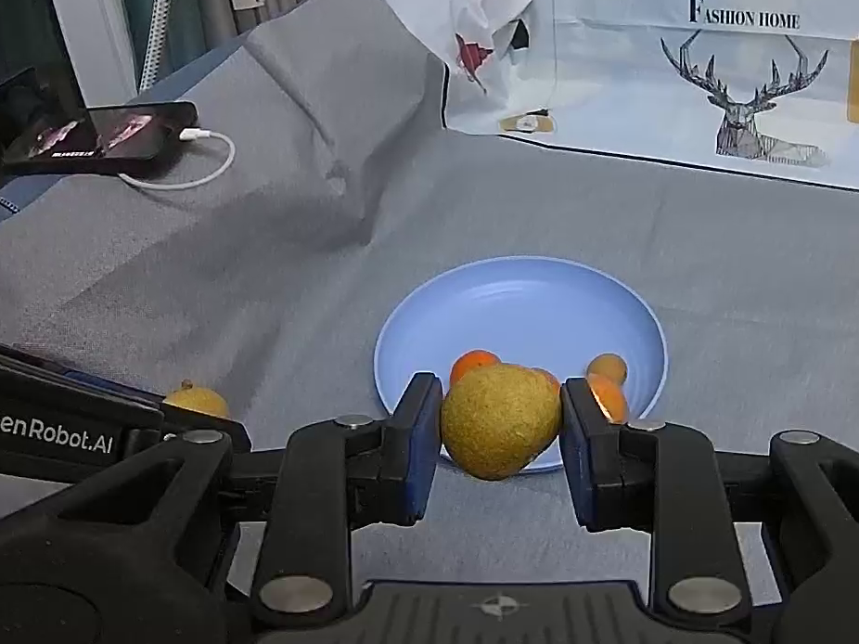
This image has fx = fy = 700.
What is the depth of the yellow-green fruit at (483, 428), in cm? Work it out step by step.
Real span ≈ 2.3 cm
Opposite edges: (451, 457), (542, 377)
Span in pixels = √((542 - 451)² + (457 - 377)²) = 121 px
Depth = focal length × real span / span in pixels = 700 × 2.3 / 121 = 13.3 cm
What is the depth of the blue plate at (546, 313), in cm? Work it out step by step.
Real span ≈ 19.7 cm
Opposite edges: (380, 330), (664, 339)
Span in pixels = √((664 - 380)² + (339 - 330)²) = 284 px
Depth = focal length × real span / span in pixels = 700 × 19.7 / 284 = 48.6 cm
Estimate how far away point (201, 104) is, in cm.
49.1
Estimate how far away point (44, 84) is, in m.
1.630
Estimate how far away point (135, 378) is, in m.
0.370
